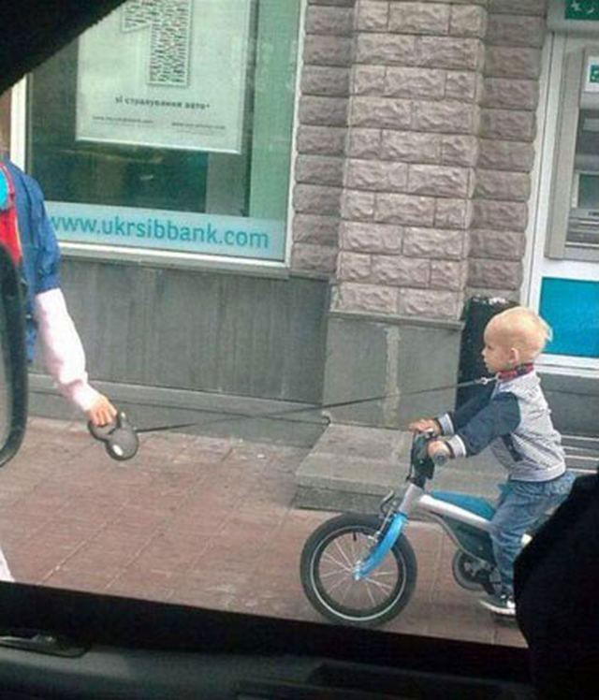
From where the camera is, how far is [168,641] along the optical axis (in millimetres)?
2125

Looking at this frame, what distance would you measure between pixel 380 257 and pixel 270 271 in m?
0.65

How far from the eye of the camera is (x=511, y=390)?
4.60 metres

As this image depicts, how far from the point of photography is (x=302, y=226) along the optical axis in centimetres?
766

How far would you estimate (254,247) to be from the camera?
25.8 feet

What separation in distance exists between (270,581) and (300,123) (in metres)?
3.07

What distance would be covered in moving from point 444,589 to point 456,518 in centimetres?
25

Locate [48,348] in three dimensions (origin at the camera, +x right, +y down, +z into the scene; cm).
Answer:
(-54, 0, 330)

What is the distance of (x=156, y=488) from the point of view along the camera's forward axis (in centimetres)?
640

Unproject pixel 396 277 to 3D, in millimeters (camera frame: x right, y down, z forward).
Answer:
(461, -345, 7324)

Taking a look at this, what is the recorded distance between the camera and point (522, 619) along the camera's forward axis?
63.1 inches

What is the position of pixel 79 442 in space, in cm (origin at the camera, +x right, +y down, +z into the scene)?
(-96, 40, 671)

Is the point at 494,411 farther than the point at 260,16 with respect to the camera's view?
No

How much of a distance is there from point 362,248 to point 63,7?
17.9 ft

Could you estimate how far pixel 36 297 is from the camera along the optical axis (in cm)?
327

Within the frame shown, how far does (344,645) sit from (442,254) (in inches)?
209

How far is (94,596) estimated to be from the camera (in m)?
2.19

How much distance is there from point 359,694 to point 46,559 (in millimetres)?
3649

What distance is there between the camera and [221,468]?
680 cm

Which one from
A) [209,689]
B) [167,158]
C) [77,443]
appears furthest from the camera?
[167,158]

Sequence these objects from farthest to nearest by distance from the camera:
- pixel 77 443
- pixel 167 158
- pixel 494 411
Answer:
pixel 167 158
pixel 77 443
pixel 494 411

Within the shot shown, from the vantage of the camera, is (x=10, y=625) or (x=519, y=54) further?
(x=519, y=54)

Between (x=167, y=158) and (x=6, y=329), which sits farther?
(x=167, y=158)
